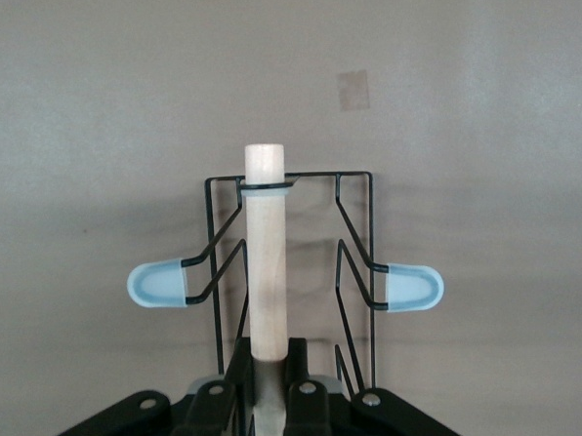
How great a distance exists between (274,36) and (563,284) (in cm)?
31.0

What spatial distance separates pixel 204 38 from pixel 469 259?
0.913 feet

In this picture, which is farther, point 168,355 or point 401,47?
point 168,355

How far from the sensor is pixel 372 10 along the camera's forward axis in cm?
28.7

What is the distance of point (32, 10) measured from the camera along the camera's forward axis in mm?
299

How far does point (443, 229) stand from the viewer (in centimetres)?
30.8

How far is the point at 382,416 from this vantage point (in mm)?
101

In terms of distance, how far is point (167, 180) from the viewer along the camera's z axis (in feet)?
1.03

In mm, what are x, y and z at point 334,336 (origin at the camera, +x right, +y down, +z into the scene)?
(37, 103, 325)

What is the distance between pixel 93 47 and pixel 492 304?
0.39 m

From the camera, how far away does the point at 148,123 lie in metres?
0.31

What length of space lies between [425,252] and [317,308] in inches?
3.99

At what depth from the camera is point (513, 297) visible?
313mm

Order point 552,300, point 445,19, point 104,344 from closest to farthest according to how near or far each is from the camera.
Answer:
point 445,19 → point 552,300 → point 104,344

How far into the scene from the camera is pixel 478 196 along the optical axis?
30.2 centimetres

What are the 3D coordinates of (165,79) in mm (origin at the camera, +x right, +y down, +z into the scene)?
(-100, -111, 302)

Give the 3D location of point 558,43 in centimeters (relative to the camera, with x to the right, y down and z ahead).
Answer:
(20.4, -13.4, 28.4)

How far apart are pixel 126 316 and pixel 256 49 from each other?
9.87 inches

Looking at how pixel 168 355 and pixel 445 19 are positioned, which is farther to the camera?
pixel 168 355

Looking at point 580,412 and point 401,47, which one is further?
point 580,412

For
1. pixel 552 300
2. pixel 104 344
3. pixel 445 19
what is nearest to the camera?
pixel 445 19

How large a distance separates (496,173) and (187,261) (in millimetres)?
255

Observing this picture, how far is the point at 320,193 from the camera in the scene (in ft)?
1.01
